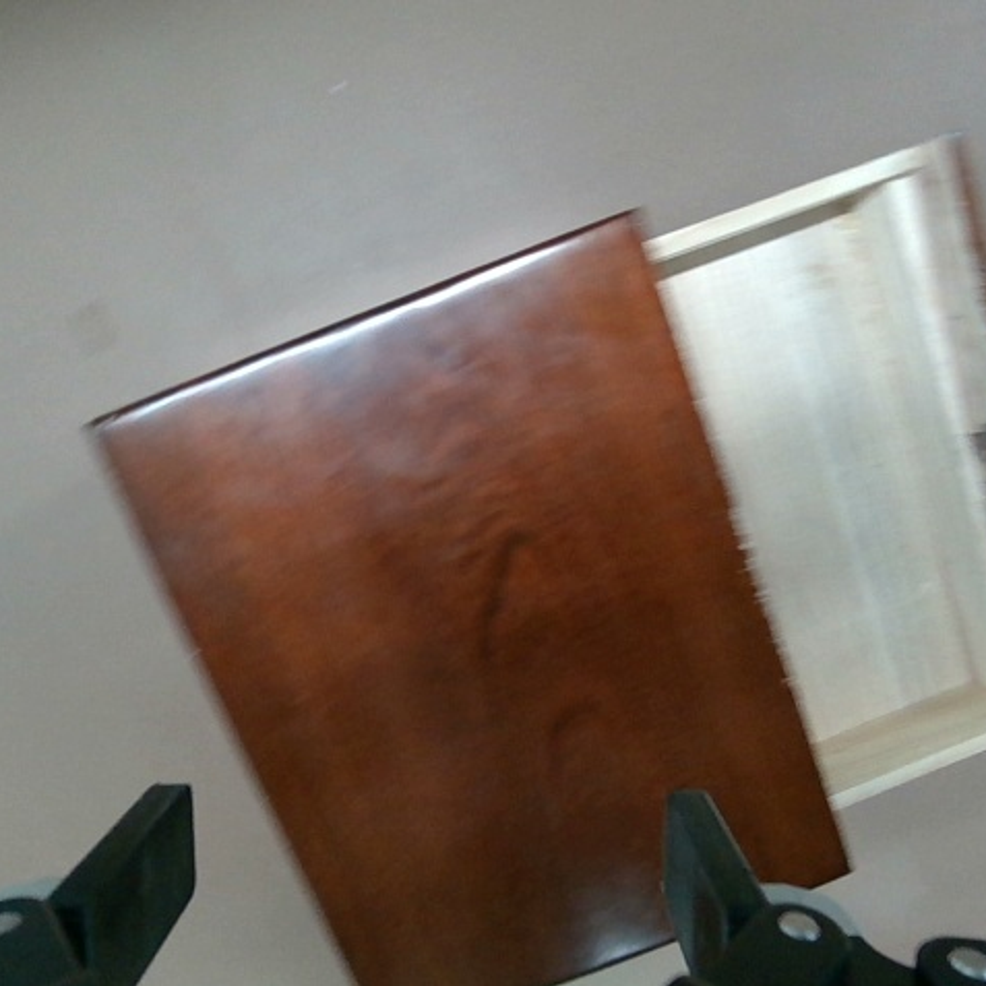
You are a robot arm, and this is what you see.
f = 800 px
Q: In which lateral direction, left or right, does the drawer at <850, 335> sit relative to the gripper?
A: Right
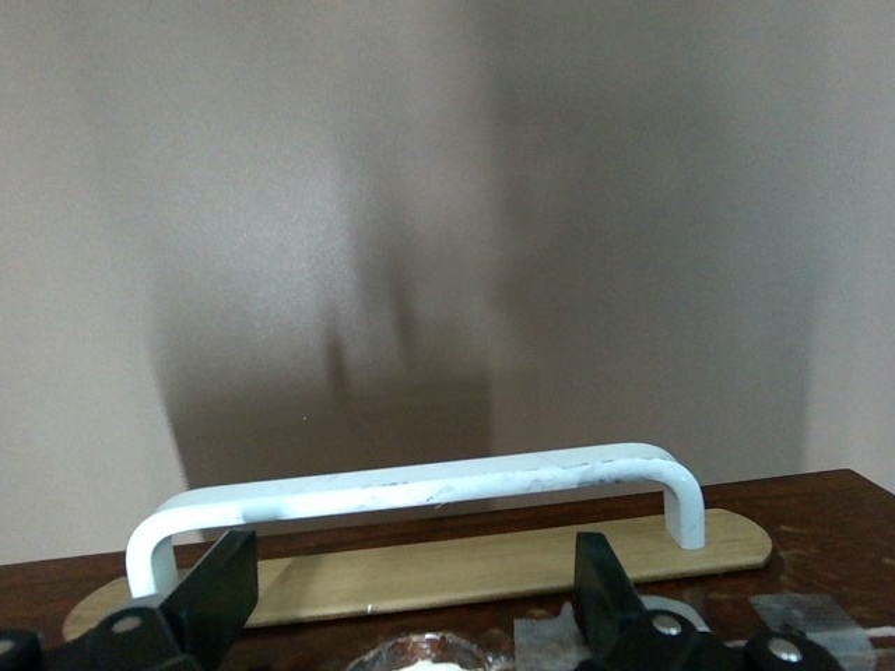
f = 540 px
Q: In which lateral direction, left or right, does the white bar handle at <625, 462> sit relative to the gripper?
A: Right
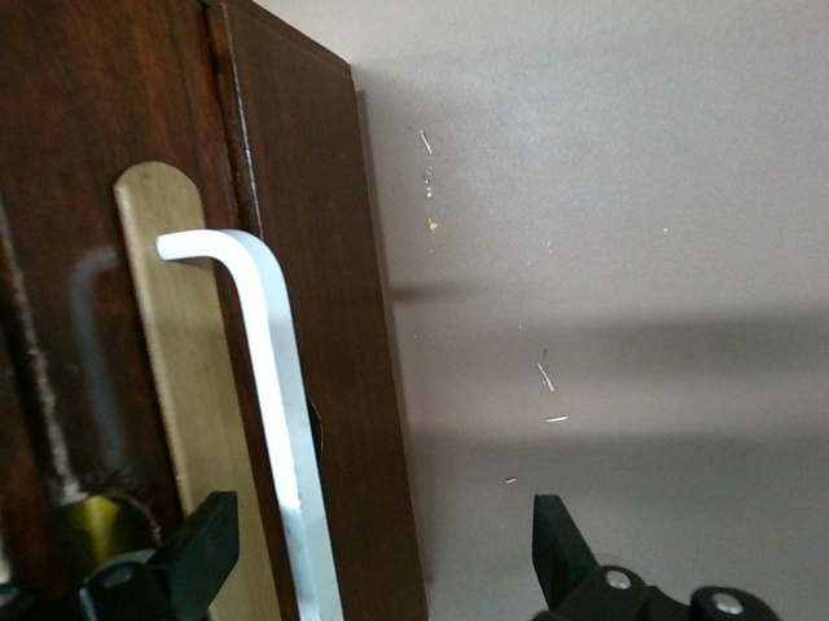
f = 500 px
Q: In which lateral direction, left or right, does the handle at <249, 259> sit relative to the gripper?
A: Left
